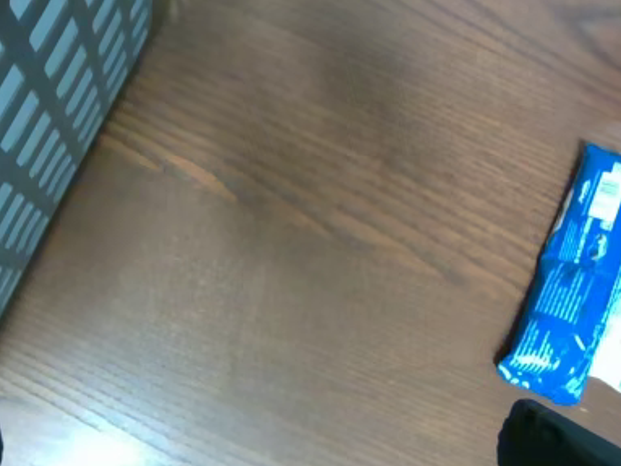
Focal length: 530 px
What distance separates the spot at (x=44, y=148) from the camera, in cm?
26.9cm

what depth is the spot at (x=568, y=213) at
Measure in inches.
16.4in

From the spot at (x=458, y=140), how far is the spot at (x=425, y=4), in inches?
4.5in

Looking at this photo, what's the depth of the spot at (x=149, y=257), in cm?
35.7cm

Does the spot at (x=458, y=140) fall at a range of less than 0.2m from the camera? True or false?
false

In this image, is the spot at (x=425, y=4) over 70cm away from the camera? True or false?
false

